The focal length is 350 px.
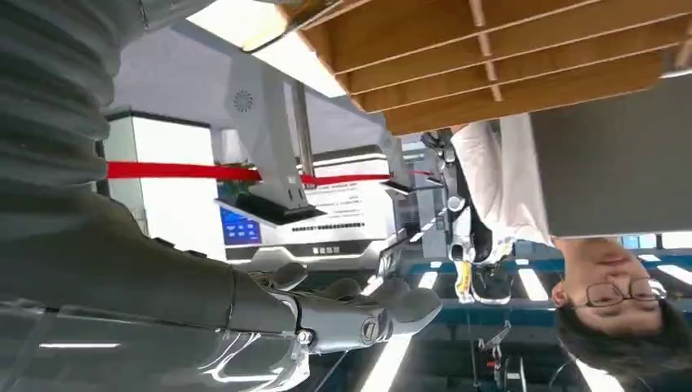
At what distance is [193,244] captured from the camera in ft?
11.22

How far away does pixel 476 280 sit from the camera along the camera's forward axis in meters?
2.08

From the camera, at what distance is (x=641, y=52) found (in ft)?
0.69

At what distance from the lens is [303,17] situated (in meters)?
0.20

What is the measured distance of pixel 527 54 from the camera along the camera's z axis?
234mm

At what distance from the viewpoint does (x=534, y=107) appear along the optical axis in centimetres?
25.5

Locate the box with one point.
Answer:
[506,56]
